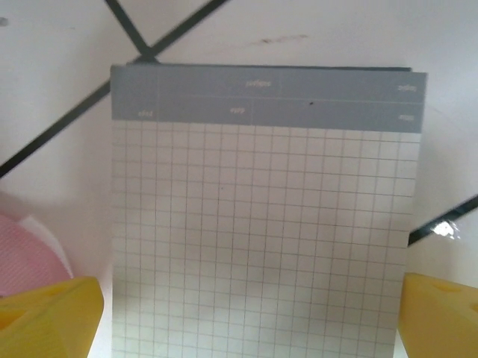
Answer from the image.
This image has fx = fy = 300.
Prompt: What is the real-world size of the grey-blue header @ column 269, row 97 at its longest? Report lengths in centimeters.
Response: 9.4 cm.

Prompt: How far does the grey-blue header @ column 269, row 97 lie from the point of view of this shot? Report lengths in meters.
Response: 0.090 m.

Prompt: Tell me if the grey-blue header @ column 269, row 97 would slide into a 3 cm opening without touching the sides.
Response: Yes.

